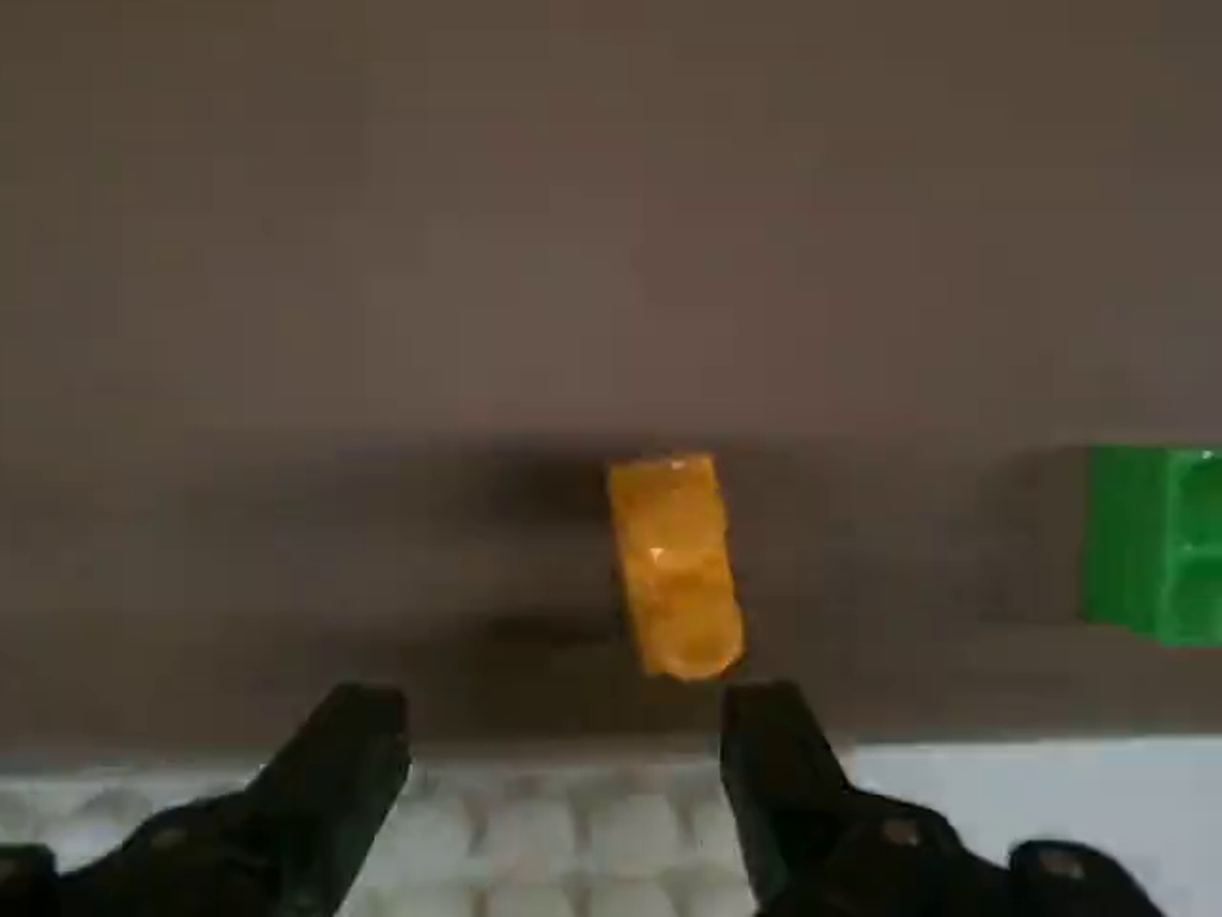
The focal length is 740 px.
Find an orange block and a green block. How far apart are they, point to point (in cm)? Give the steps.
Orange block: pixel (674, 560), depth ≈ 20.3 cm
Green block: pixel (1152, 539), depth ≈ 23.7 cm
Gap across the image ≈ 15.7 cm
Depth gap = 23.7 − 20.3 = 3.4 cm
Distance = √(gap across the image² + depth gap²) = √(15.7² + 3.4²) = 16.1 cm
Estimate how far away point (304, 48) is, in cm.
23.3
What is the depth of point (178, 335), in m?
0.237
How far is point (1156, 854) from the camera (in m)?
0.264
